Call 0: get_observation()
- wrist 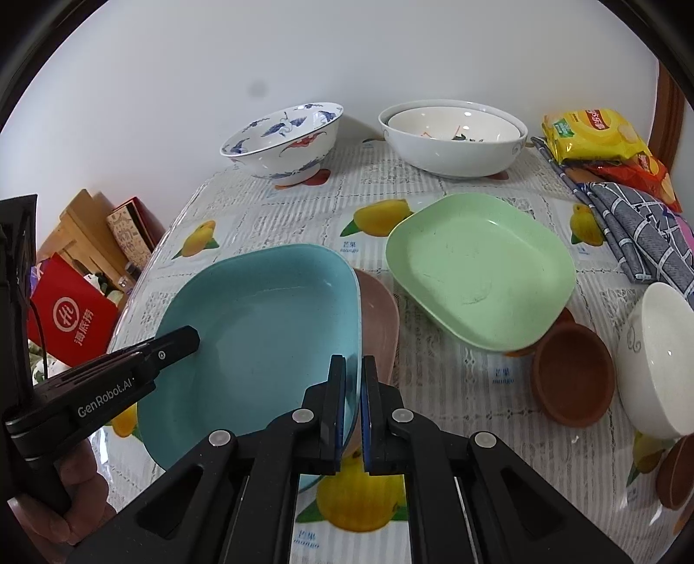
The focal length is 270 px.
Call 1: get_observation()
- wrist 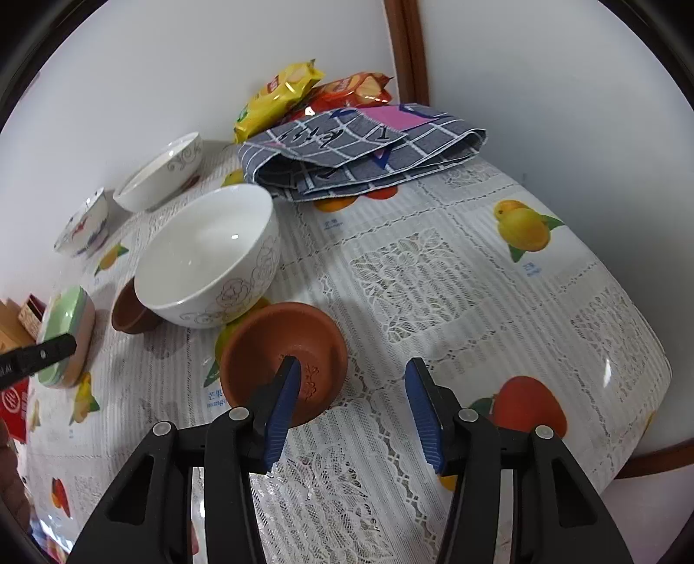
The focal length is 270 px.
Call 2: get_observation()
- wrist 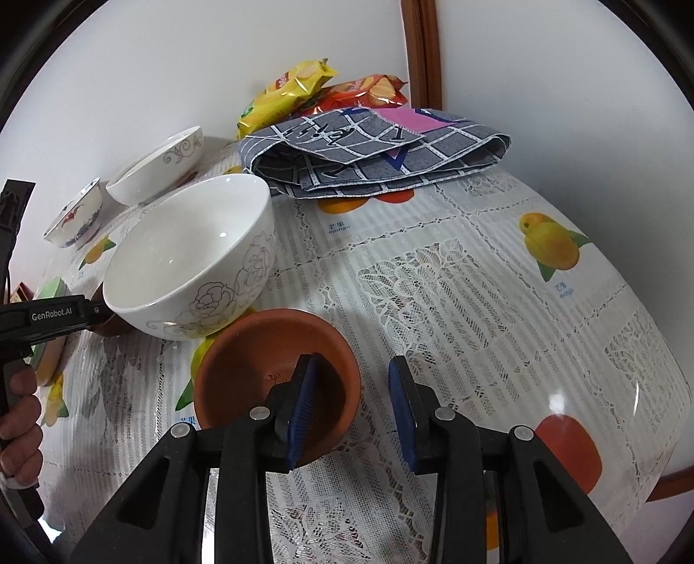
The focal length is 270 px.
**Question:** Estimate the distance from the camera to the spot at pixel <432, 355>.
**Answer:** 12.9 centimeters

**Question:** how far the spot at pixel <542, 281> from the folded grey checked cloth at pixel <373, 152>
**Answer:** 17.9 centimeters

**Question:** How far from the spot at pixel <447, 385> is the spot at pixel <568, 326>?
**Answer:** 9.0 centimeters

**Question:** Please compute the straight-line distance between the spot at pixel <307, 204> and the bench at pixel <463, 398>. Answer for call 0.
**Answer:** 26.5 centimeters

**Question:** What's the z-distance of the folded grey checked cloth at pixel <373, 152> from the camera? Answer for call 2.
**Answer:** 22.0 centimeters

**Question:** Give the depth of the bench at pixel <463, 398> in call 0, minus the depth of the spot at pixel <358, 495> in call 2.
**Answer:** 6.5 centimeters

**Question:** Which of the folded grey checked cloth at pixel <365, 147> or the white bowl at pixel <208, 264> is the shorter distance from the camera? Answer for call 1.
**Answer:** the white bowl

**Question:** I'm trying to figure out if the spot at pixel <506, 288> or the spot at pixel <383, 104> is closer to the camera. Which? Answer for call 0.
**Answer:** the spot at pixel <506, 288>

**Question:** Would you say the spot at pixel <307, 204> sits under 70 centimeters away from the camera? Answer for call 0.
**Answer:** yep

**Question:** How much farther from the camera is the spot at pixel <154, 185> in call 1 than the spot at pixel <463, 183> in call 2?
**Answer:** 8.1 centimeters

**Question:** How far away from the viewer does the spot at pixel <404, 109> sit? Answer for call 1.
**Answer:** 28.6 centimeters

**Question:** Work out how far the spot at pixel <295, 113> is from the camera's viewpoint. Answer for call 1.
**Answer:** 36.6 centimeters

